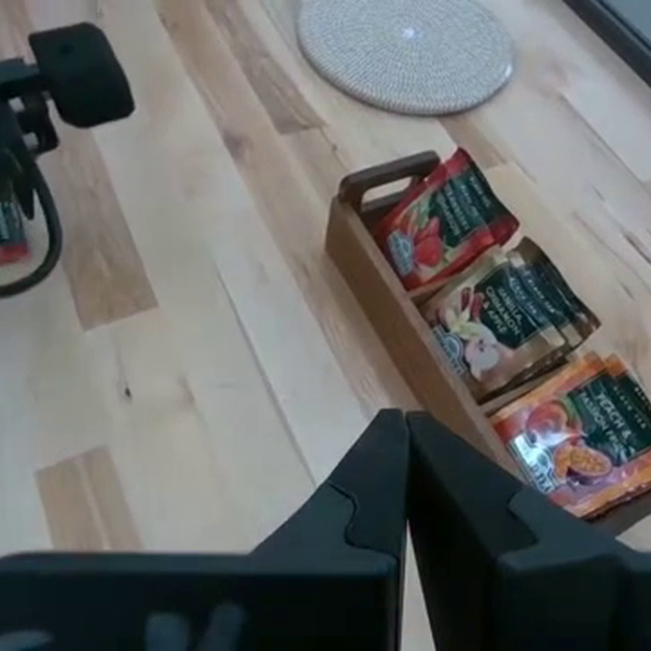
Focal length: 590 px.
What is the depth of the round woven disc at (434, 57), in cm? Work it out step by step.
Actual size ≈ 18.5 cm
Edge pixels: (308, 57), (510, 57)
Apparent size = 510 - 308 = 202 px
Distance = focal length · actual size / apparent size = 590 · 18.5 / 202 = 54.0 cm
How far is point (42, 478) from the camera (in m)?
0.30
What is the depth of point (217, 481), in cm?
31.6
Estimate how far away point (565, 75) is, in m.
0.54
